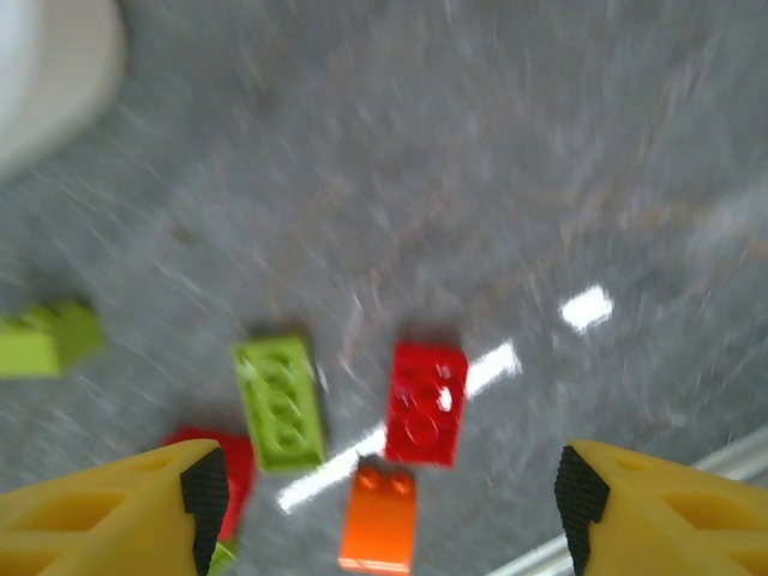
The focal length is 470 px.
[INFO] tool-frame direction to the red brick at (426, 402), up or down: down
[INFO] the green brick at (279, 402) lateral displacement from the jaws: left 51 millimetres
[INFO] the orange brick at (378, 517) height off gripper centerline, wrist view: down 116 millimetres
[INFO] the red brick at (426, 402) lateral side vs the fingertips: right
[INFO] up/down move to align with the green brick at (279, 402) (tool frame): down 70 millimetres
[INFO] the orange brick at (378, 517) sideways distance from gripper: left 5 millimetres
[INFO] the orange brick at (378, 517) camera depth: 212 millimetres
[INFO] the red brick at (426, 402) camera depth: 201 millimetres
